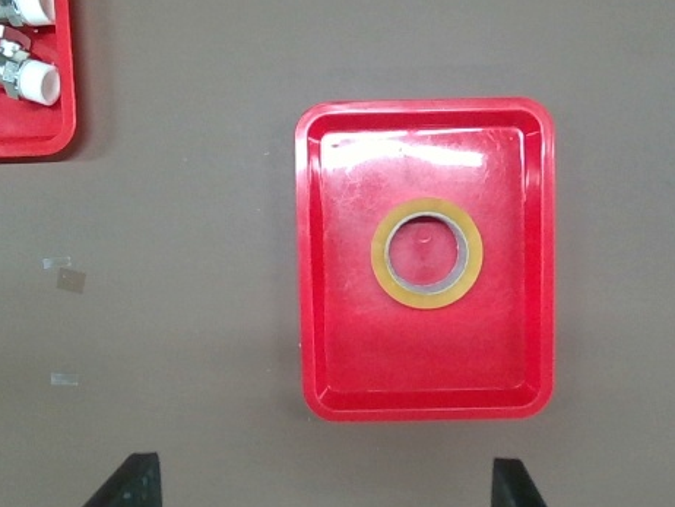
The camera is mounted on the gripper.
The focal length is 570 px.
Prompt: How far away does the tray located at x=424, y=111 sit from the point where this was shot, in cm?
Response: around 57.1 centimeters

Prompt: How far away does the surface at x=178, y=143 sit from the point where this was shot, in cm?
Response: around 61.9 centimeters

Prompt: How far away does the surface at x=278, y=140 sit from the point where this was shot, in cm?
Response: around 61.1 centimeters

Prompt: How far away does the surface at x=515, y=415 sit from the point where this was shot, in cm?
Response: around 58.0 centimeters

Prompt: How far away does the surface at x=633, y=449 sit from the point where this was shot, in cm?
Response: around 60.4 centimeters

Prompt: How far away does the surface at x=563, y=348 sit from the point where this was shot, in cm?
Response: around 60.3 centimeters

